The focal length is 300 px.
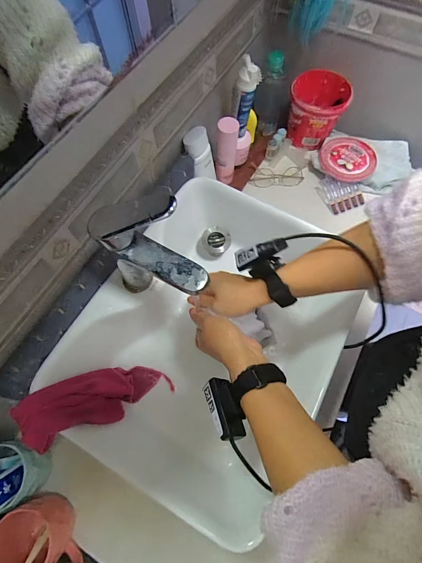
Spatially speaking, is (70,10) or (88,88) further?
(70,10)

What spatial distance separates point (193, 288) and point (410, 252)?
0.219 m

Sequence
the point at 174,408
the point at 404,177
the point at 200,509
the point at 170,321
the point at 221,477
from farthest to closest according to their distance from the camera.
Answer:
1. the point at 404,177
2. the point at 170,321
3. the point at 174,408
4. the point at 221,477
5. the point at 200,509

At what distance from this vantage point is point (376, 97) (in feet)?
2.364

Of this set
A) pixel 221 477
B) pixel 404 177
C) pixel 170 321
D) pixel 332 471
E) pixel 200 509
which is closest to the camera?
pixel 332 471

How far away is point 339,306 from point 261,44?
56.4 cm

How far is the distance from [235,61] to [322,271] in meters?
0.500

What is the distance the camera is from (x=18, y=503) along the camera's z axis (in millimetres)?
405

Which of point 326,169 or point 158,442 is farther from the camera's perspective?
point 326,169

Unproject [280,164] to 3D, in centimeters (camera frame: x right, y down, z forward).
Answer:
(17.2, -29.0, 74.1)

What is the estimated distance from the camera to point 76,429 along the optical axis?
0.407m

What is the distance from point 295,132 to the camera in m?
0.732

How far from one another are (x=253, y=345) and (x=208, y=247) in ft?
0.830

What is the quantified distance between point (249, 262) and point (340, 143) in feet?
1.698

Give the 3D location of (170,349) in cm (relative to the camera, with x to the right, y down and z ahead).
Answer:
(-7.7, 12.8, 56.6)

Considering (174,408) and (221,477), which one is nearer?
(221,477)

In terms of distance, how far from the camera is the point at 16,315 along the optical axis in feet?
1.248

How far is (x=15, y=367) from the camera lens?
1.284ft

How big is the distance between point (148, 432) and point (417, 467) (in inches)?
14.57

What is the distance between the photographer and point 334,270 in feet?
1.182

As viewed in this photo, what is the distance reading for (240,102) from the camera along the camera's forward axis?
0.580m

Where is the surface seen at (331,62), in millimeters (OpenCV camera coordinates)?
(270, -491, 671)

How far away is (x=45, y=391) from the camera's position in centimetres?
41.0
